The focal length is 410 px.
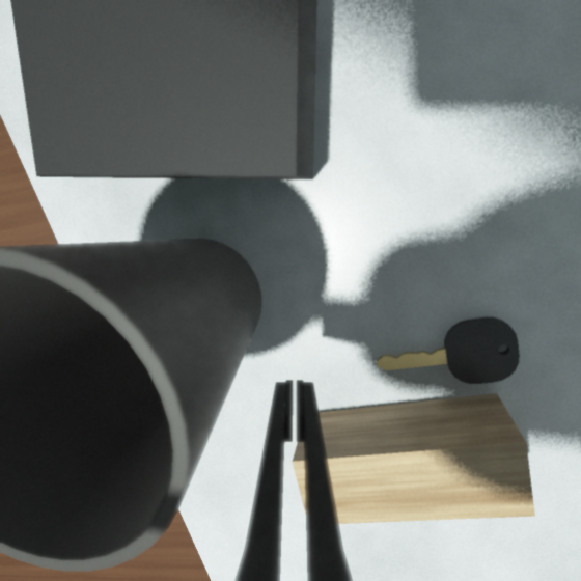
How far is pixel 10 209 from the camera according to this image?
180 mm

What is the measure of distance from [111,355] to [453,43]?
0.522 feet

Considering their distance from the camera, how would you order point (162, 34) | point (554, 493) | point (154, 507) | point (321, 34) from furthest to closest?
point (554, 493)
point (321, 34)
point (162, 34)
point (154, 507)

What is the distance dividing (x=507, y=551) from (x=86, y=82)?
243mm

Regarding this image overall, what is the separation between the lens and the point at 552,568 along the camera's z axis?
0.175m

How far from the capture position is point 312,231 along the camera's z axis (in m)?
0.157

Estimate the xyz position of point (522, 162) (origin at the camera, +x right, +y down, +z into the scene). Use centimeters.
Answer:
(7.9, -4.4, 13.8)

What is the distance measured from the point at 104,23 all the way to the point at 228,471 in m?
0.183

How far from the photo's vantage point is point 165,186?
164mm

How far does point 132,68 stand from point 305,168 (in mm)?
60

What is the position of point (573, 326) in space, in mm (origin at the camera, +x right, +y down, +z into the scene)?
(103, 13, 148)

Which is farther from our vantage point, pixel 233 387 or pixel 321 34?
pixel 233 387

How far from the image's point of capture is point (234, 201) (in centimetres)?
16.0

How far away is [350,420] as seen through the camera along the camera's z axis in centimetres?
16.5

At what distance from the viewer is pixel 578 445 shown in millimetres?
159

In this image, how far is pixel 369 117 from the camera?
14.3 cm

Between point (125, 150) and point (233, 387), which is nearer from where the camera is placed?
point (125, 150)

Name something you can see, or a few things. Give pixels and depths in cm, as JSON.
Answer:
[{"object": "block", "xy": [424, 462], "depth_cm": 13.8}, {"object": "cup", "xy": [102, 393], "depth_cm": 13.7}, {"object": "key", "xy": [467, 352], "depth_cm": 15.5}]
